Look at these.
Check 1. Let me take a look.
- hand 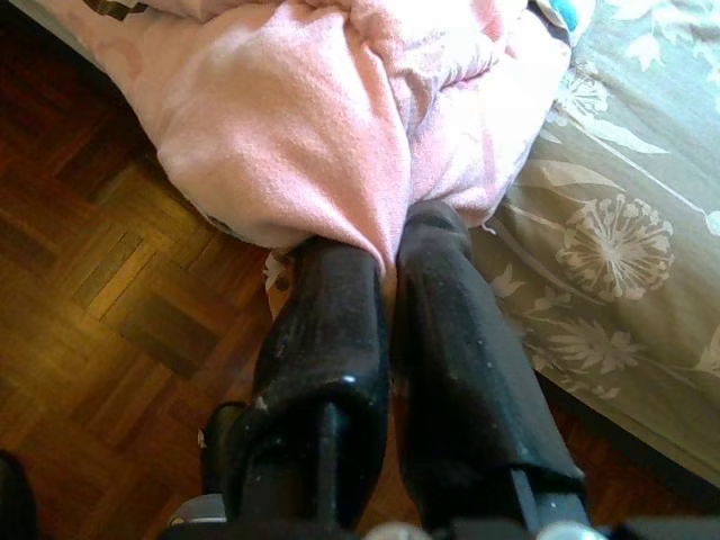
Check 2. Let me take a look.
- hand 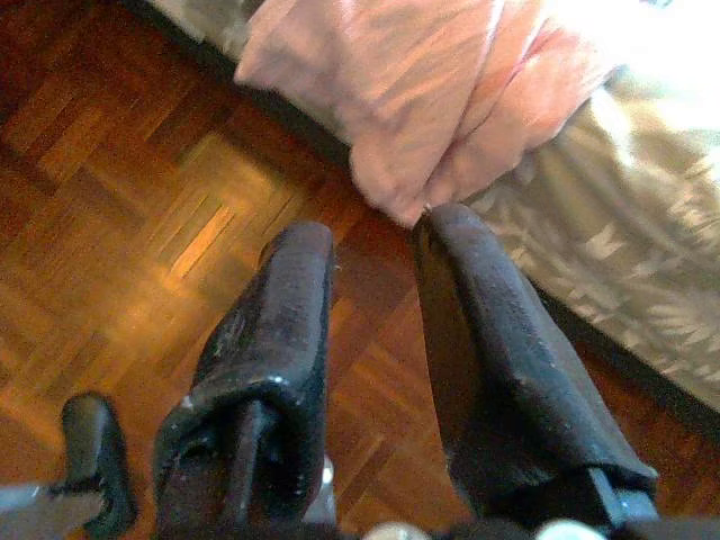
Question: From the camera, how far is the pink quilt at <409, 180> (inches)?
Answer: 14.9 inches

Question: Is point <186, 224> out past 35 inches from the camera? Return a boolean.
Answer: False

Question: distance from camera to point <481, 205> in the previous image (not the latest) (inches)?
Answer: 4.4 inches

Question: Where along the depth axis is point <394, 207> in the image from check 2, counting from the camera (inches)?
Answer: 16.7 inches

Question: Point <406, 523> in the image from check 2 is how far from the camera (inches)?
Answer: 26.3 inches

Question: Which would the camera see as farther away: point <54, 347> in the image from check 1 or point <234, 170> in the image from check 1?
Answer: Point <54, 347> in the image from check 1

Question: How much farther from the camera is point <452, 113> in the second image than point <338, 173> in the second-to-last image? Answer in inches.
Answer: 9.6 inches

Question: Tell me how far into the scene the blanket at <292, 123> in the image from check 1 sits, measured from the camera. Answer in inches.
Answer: 3.0 inches

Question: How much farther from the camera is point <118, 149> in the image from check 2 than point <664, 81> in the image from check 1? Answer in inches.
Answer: 13.2 inches

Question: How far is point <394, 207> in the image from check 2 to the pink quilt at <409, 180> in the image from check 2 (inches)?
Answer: 2.0 inches

